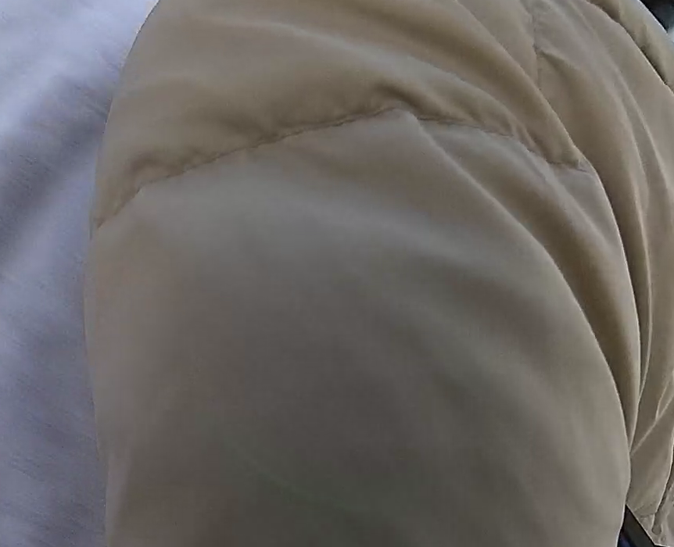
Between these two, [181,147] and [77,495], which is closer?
[181,147]

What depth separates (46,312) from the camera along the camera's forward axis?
14.8cm

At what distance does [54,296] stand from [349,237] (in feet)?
0.45

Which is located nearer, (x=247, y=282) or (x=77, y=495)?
(x=247, y=282)

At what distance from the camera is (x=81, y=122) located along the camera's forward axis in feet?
0.53

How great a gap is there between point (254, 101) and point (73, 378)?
0.13m

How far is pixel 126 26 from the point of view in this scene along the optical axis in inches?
6.95

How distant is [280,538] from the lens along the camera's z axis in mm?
47

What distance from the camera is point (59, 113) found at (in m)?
0.15

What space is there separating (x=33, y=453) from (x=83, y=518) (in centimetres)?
2.9

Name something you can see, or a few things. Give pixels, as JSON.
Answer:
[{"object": "puffy beige coat", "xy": [389, 305]}]

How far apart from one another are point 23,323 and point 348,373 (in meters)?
0.14

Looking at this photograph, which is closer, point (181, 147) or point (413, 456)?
point (413, 456)

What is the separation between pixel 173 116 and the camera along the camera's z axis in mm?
72

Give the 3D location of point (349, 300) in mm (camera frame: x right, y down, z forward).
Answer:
(1, 3, 55)

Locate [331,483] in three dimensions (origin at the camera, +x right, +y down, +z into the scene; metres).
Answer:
(-0.001, 0.022, 0.049)

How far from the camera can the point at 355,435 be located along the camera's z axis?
0.05 m

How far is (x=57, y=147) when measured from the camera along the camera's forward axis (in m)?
0.15
